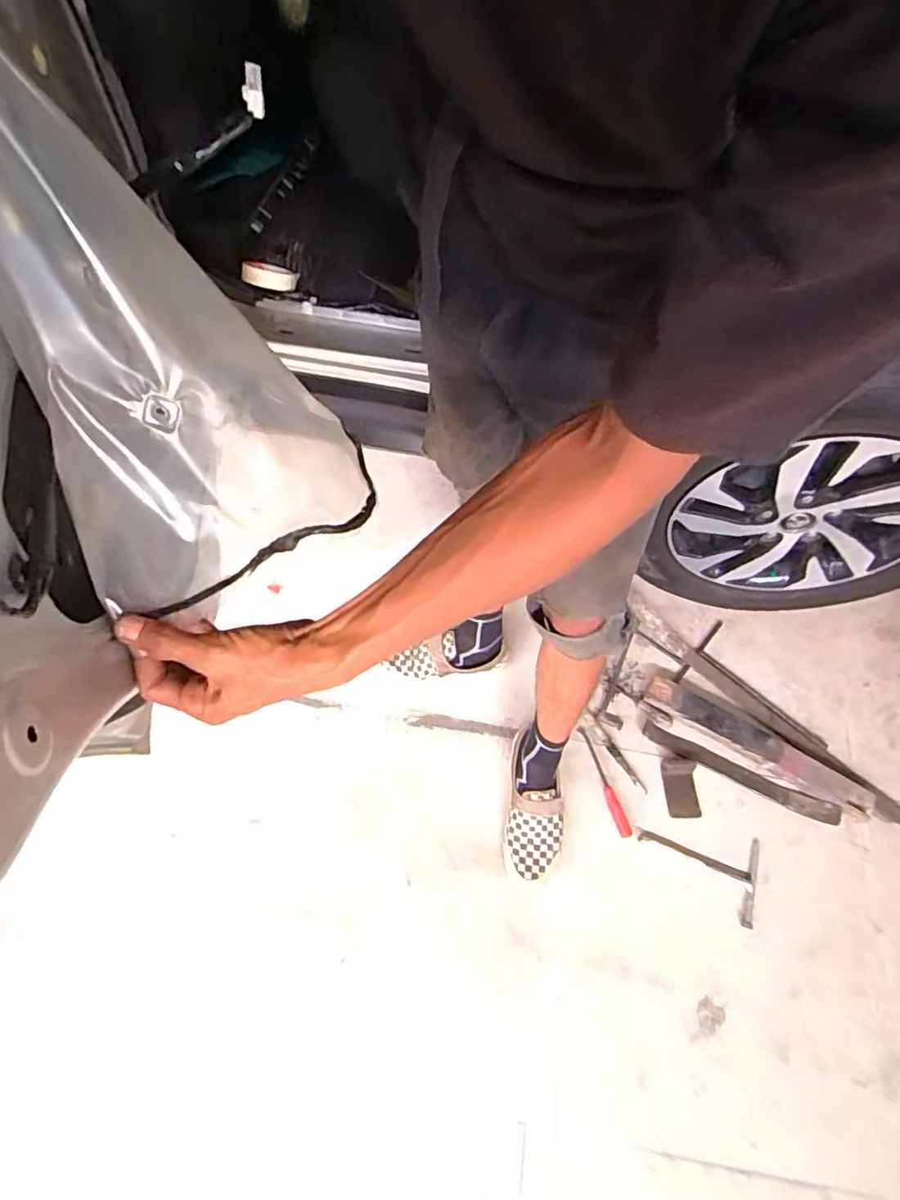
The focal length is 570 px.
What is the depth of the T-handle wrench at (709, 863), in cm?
104.1
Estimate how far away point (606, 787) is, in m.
1.091
